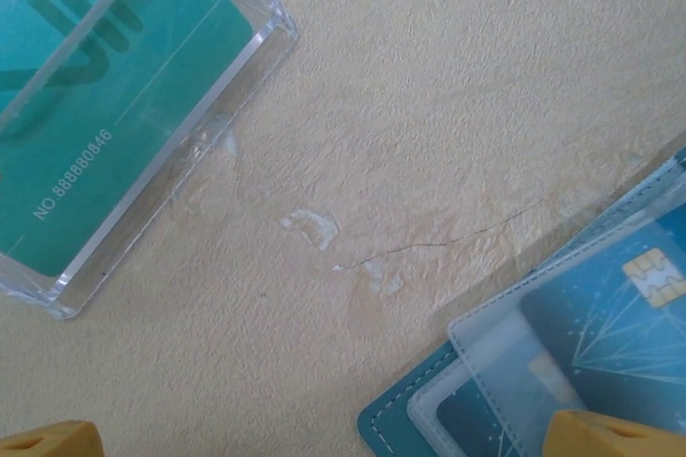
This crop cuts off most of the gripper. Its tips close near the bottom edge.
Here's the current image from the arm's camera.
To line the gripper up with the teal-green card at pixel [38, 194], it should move 6.7 centimetres to the left and 4.2 centimetres up.
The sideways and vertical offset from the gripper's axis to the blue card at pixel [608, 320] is 6.3 centimetres to the right and 2.0 centimetres up.
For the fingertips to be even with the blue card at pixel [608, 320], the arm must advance 1.3 centimetres.
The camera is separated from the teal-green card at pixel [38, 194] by 10.6 centimetres.
